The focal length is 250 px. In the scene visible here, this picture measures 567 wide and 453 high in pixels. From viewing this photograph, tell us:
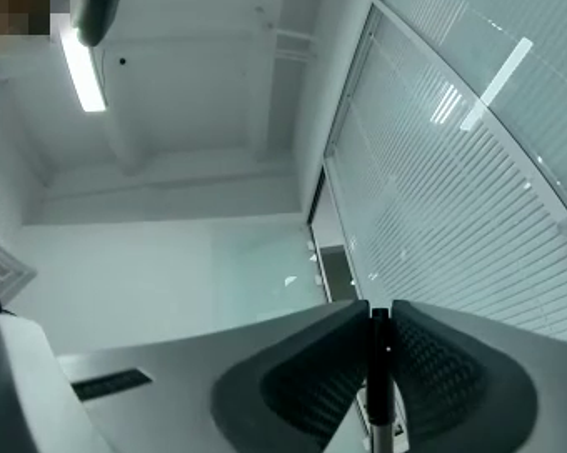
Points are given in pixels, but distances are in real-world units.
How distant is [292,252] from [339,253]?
0.606m

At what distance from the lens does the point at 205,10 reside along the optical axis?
1657 mm

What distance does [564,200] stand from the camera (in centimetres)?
25.7

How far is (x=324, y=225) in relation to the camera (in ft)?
8.171

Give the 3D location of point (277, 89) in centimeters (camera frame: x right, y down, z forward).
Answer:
(-12.6, -130.3, 229.3)

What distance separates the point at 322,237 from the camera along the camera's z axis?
263.8cm

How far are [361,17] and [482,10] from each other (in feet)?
2.533

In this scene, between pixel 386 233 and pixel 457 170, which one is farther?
pixel 386 233

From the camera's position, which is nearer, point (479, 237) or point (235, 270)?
point (479, 237)

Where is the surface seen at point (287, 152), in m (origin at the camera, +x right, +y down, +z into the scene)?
(0.022, -0.874, 3.004)

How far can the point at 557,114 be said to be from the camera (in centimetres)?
23.9

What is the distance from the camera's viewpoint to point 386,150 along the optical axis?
916mm

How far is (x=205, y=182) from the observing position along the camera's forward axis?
2838 mm

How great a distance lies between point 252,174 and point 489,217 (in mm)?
2625

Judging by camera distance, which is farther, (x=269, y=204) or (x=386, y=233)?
(x=269, y=204)

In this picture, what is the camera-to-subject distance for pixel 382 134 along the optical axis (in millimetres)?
929

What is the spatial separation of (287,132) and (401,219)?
7.215 feet
